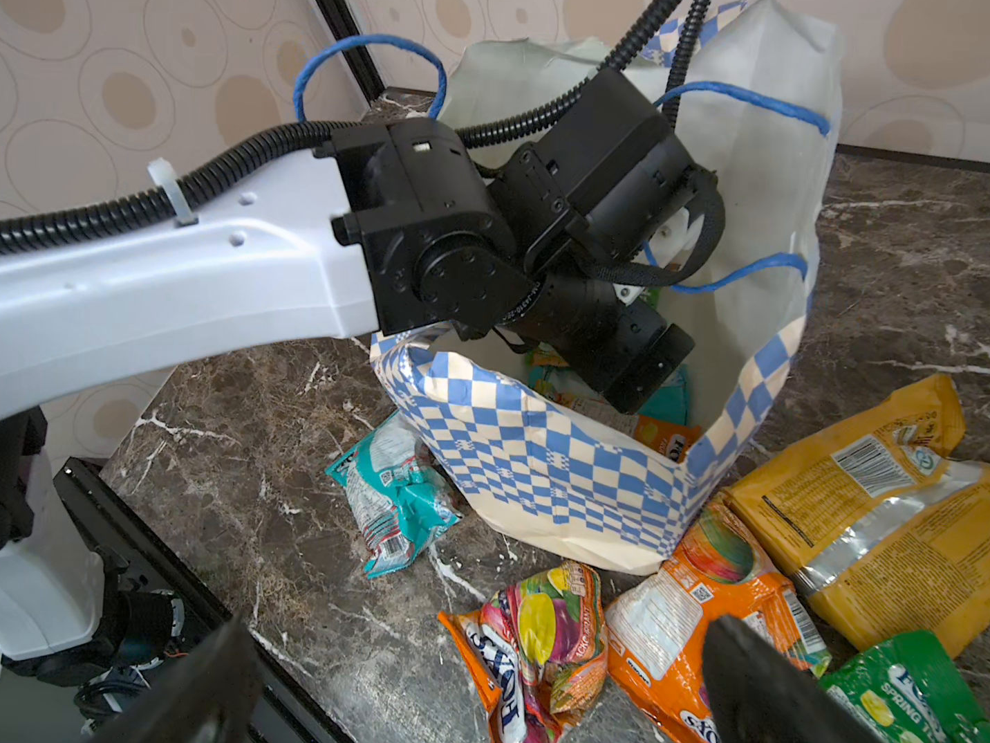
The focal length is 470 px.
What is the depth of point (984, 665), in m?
0.31
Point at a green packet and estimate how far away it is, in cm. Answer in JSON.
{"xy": [899, 685], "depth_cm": 28.2}
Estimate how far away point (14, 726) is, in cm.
49.9
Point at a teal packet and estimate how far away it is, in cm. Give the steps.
Pixel: (402, 497)
Edges: (355, 444), (421, 551)
Size in pixels = √((421 − 355)² + (551 − 444)²) = 126 px
Physical size ≈ 11.7 cm
Depth = focal length × physical size / size in pixels = 470 × 11.7 / 126 = 43.6 cm
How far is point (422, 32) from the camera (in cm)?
70.7
